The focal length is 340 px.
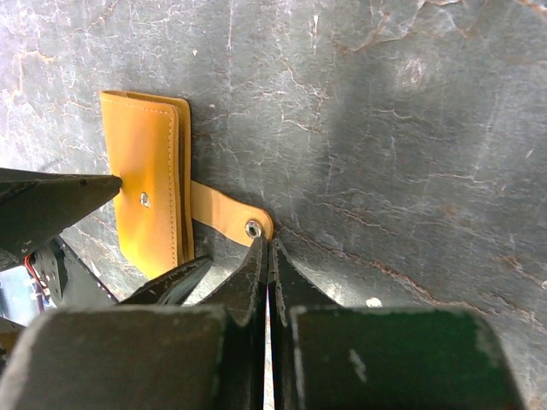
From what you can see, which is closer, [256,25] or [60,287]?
[256,25]

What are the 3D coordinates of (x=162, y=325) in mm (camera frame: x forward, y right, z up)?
(33, -11, -12)

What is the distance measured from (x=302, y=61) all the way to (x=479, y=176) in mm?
71

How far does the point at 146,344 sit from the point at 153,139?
15.3 cm

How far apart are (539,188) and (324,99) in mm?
70

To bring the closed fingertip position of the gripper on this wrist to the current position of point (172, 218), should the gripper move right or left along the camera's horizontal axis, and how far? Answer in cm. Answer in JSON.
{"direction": "left", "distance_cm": 5.0}

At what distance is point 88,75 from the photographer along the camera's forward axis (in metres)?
0.227

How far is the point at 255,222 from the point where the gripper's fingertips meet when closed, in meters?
0.012

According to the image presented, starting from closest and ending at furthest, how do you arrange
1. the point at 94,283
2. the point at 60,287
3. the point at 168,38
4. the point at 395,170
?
the point at 395,170
the point at 168,38
the point at 94,283
the point at 60,287

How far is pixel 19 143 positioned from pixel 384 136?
0.407 metres

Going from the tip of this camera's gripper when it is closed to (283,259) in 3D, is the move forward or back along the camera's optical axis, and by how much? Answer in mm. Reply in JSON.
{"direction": "back", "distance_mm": 34}

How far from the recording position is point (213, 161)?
0.548 ft

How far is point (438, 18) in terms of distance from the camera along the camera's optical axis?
9.2cm

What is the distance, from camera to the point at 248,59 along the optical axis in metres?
0.138

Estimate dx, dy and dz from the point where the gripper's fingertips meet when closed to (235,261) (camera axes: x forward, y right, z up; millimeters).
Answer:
(26, -17, -11)

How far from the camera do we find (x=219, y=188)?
169 millimetres

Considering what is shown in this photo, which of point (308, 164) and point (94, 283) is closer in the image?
point (308, 164)

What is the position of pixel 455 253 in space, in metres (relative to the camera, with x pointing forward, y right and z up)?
(0.105, 0.058, -0.015)

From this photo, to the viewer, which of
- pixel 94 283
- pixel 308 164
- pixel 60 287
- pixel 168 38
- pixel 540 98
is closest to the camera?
pixel 540 98

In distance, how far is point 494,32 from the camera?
0.280 feet

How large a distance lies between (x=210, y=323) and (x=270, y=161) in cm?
11.4

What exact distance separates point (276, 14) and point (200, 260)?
0.392ft

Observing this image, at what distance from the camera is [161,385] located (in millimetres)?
30

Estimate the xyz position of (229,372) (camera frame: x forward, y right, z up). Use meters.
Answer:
(0.043, -0.005, -0.021)

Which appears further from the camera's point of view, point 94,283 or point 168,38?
point 94,283

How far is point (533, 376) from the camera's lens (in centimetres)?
9.9

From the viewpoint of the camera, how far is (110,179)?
0.640 ft
